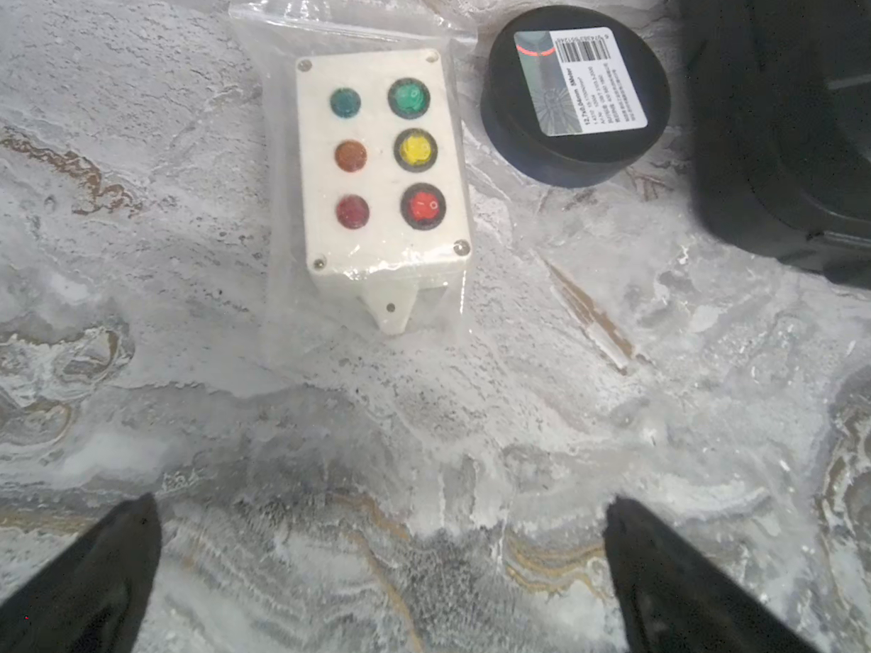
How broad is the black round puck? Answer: 8.2 cm.
